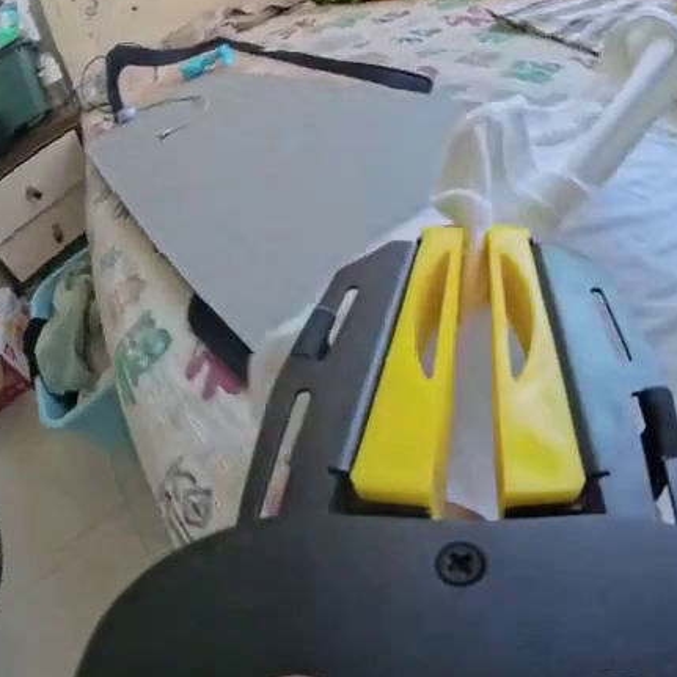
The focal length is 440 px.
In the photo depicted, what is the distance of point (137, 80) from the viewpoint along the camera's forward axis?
139.2cm

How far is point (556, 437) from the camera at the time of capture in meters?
0.068

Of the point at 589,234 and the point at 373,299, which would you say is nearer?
the point at 373,299

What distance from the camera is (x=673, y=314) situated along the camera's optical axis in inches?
10.79

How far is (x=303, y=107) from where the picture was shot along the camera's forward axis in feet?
2.577

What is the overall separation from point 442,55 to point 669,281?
2.444 feet

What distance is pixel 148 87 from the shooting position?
1386 millimetres

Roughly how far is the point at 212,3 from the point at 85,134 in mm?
1067

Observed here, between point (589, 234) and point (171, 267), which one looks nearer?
point (589, 234)

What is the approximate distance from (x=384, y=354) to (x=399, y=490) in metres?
0.028

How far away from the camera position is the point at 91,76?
1.392 m

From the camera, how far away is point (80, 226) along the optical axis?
1.677 m

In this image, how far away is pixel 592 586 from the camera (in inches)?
1.81

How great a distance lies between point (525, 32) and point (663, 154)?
584mm

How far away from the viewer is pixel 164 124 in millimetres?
1024

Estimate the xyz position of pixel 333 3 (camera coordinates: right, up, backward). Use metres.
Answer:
(-0.103, 1.323, -1.466)

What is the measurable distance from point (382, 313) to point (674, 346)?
0.285 meters

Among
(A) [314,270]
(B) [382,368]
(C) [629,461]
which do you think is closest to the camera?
(C) [629,461]

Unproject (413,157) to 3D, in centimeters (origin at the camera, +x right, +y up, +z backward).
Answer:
(9.3, 23.6, -54.3)

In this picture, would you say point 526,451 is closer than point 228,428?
Yes

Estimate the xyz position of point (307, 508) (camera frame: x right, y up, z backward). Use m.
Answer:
(-0.006, -0.027, -0.070)

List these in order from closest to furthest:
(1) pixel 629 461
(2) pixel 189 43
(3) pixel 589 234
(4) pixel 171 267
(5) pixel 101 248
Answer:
(1) pixel 629 461 → (3) pixel 589 234 → (4) pixel 171 267 → (5) pixel 101 248 → (2) pixel 189 43

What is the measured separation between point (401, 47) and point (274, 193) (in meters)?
0.596
